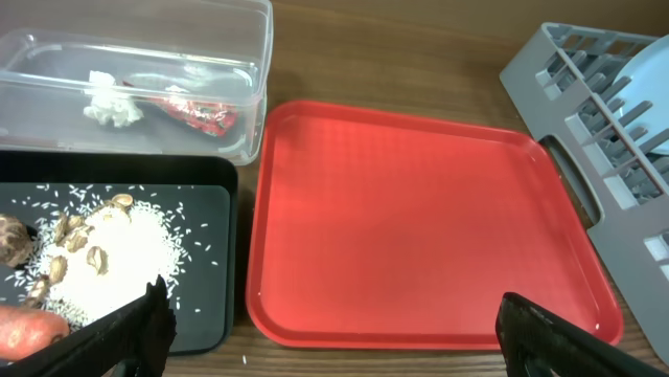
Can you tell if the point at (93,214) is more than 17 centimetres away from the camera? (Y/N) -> Y.
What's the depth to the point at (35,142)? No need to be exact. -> 35 centimetres.
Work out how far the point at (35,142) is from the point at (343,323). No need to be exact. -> 37 centimetres.
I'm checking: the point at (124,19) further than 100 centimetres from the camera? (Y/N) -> N.
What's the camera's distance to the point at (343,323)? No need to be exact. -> 32 centimetres.
